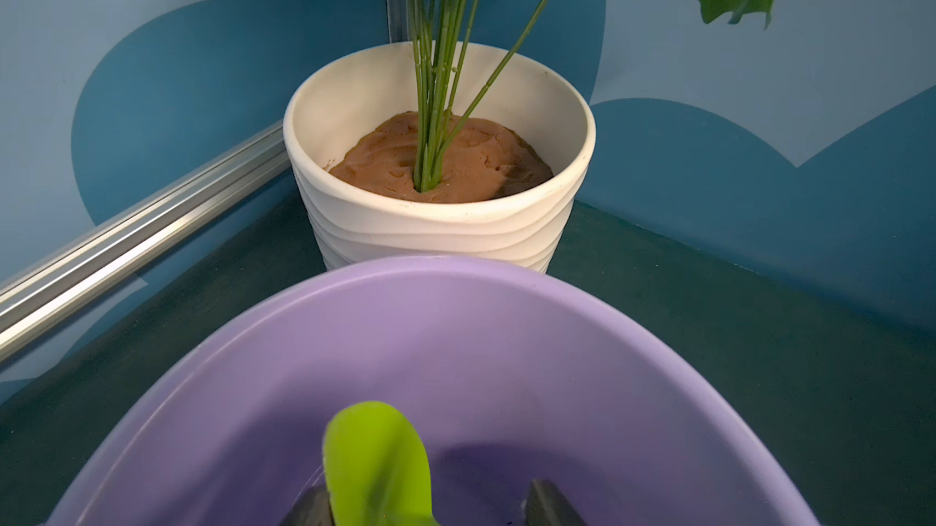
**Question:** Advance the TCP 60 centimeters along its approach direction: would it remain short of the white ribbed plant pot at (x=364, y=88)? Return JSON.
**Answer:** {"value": false}

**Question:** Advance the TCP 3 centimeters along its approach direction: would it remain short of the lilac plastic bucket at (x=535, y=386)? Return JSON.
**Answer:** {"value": true}

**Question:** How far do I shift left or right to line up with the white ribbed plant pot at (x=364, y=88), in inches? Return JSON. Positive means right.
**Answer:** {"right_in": -2.1}

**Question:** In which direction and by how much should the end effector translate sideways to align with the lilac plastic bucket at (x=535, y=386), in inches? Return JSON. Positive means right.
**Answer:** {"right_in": 1.9}

